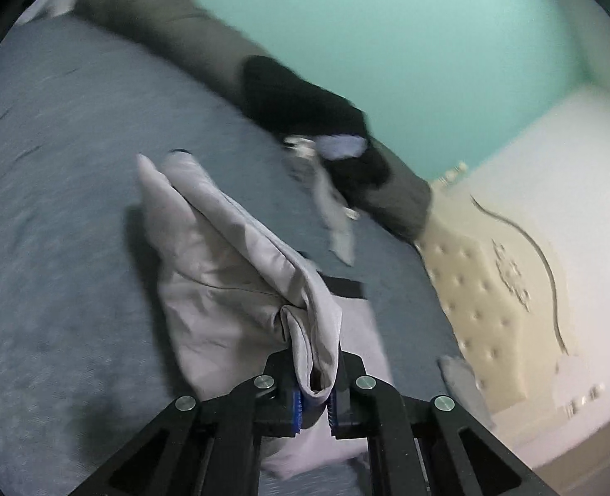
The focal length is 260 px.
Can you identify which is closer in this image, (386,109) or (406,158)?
(386,109)

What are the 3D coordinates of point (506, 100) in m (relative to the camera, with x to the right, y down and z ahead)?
(1.068, -0.819, 0.894)

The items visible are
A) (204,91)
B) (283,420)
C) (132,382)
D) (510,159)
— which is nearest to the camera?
(283,420)

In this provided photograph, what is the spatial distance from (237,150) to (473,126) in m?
1.241

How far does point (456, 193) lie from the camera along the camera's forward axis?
1281 mm

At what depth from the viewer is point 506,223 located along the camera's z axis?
983mm

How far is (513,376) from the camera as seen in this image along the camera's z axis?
2.264 ft

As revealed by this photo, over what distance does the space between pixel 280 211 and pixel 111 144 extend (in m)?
0.375

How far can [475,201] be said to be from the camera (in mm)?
1167

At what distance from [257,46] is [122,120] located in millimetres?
592

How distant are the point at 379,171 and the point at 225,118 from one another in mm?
576

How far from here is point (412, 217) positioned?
1121mm

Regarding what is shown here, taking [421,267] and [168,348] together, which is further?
[421,267]

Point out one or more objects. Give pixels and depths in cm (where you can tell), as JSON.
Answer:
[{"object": "blue-grey bed cover", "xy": [54, 196]}, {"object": "cream tufted headboard", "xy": [479, 292], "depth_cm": 97.5}, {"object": "pale grey garment", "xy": [212, 287]}]

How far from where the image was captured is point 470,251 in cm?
106.6

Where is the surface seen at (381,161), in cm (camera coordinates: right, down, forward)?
(28.0, -32.5, 89.2)

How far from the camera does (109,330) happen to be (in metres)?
0.181

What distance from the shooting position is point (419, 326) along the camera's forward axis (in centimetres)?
76.6
